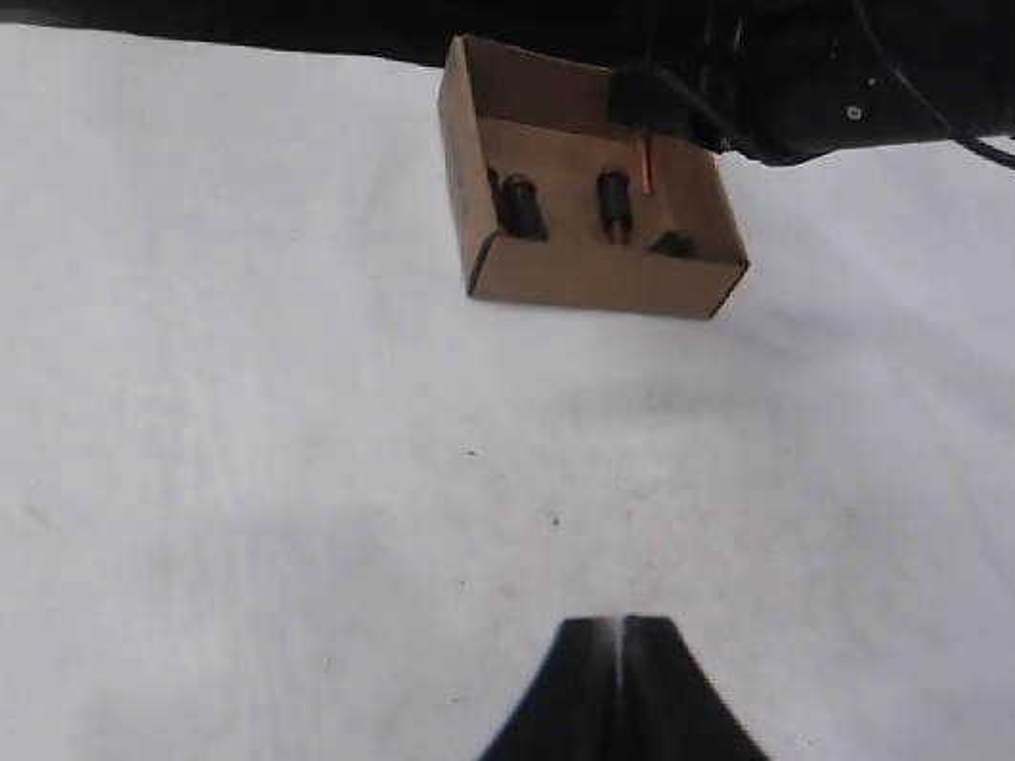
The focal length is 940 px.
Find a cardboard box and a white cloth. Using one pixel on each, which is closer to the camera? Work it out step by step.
Cardboard box: at (583, 190), depth ≈ 58.6 cm
White cloth: at (916, 534), depth ≈ 52.5 cm
Comparison: 52.5 < 58.6
Closer to the camera: white cloth
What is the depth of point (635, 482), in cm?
47.3
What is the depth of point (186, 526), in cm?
37.9
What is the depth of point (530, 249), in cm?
47.7
